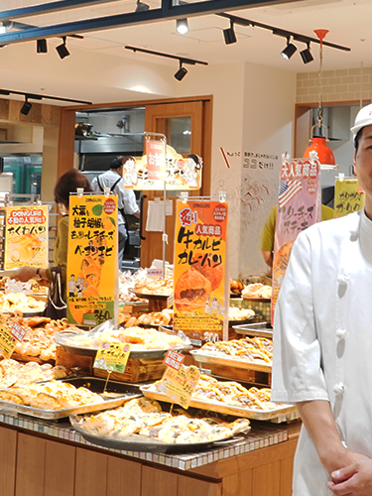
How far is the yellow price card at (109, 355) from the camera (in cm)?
311.9
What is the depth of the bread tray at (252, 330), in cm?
409.8
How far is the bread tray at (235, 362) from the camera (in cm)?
320.6
